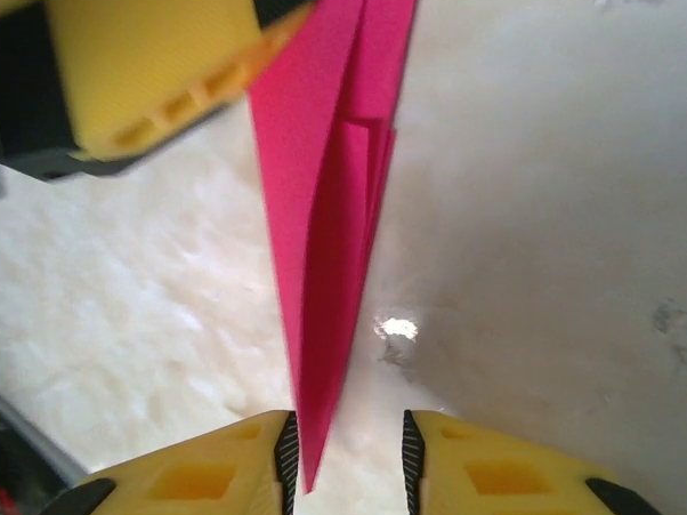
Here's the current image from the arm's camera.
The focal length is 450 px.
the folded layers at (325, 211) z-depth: 109 mm
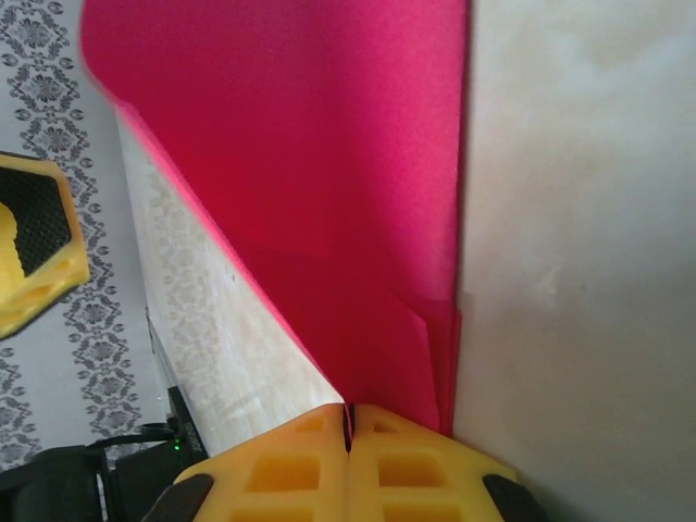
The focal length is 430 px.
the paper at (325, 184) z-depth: 78 mm
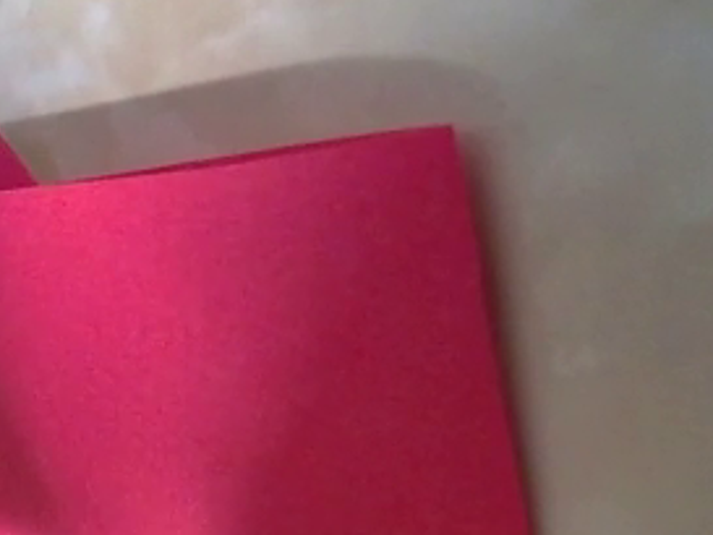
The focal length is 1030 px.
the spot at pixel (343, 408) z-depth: 78 mm
